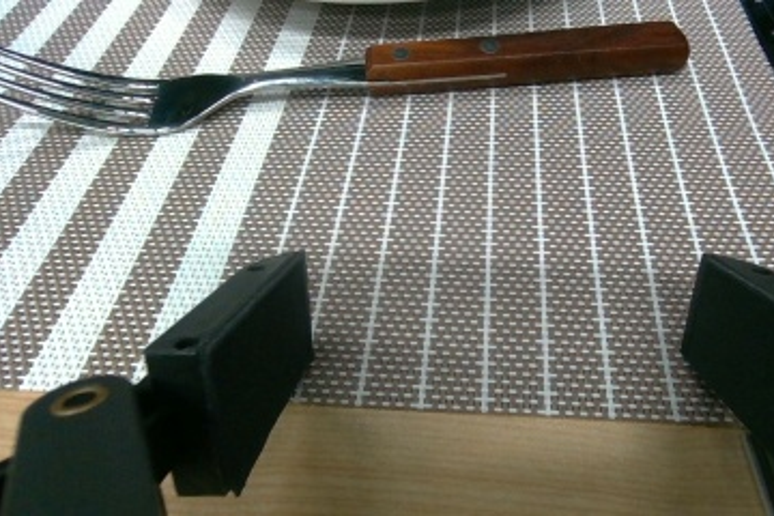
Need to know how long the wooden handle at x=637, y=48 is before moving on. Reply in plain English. Looks like 9.7 centimeters.
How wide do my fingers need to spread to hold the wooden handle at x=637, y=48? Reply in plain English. Best guess: 1.5 centimeters.
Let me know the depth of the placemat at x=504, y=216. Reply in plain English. Its depth is about 11.9 centimeters.
